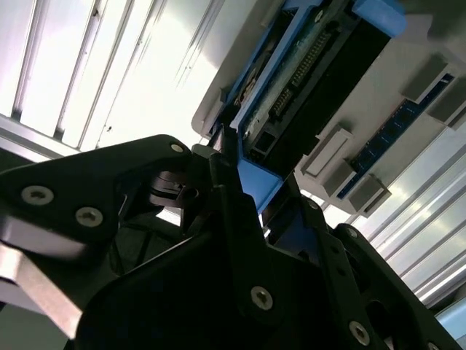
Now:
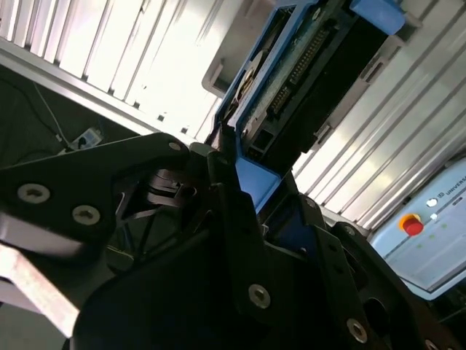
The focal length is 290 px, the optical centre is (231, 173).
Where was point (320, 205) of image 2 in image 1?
hidden
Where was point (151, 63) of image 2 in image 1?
[115, 94]
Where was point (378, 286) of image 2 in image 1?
on the gripper
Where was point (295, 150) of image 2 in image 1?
moved
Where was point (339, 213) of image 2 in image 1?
hidden
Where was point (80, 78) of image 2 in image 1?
[11, 116]
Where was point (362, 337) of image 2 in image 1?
on the gripper
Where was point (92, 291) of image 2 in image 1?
on the gripper
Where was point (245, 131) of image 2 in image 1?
moved
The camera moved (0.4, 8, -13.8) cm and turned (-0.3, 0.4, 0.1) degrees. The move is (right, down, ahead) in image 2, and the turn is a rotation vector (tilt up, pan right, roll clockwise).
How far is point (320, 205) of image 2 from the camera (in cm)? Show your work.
Match in image 1: hidden, so can't triangulate
Depth by eye ≈ 52.6 cm
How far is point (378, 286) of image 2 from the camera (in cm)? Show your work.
Match in image 1: it moves with the camera, so can't triangulate
Depth by eye ≈ 9.8 cm
